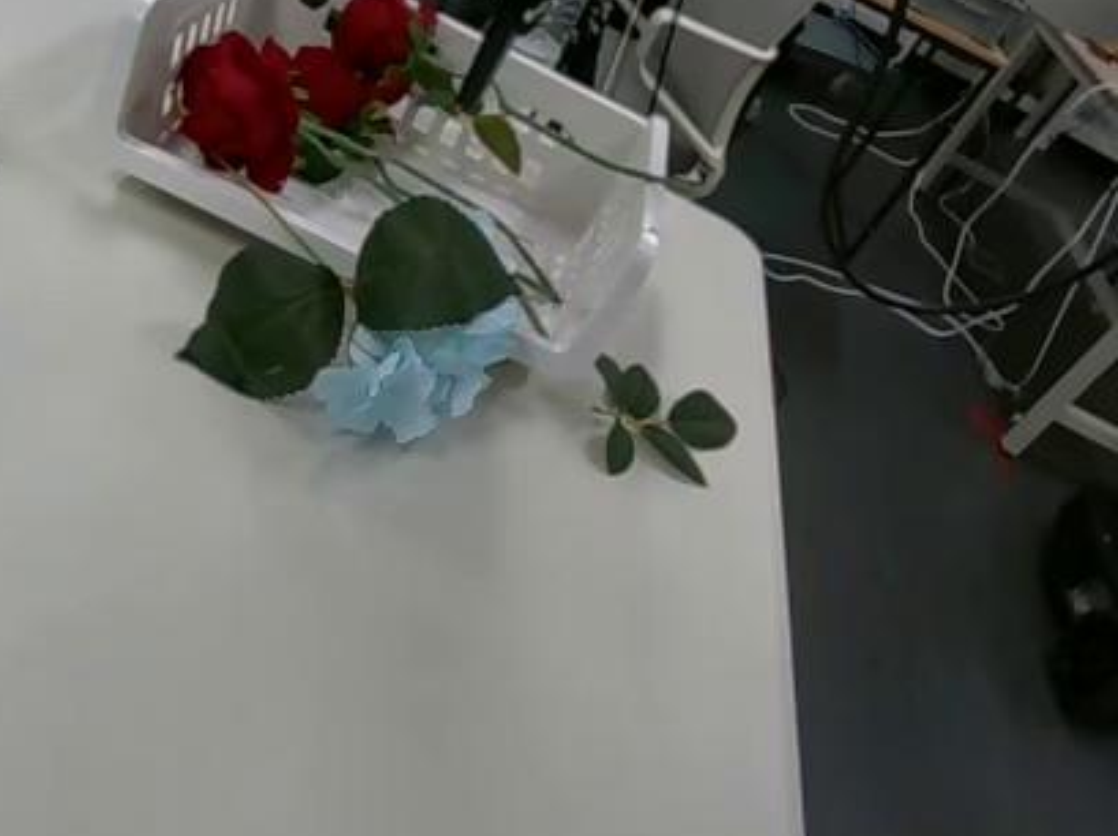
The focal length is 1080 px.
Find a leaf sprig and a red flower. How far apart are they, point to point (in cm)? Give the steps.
Leaf sprig: pixel (632, 408), depth ≈ 75.1 cm
Red flower: pixel (230, 105), depth ≈ 69.1 cm
Difference in the image plane ≈ 33.4 cm
Depth difference = 75.1 − 69.1 = 6.0 cm
Straight-line distance = √(difference in the image plane² + depth difference²) = √(33.4² + 6.0²) = 33.9 cm
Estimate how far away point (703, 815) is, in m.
0.52
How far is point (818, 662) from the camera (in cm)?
181.5
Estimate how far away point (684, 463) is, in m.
0.74
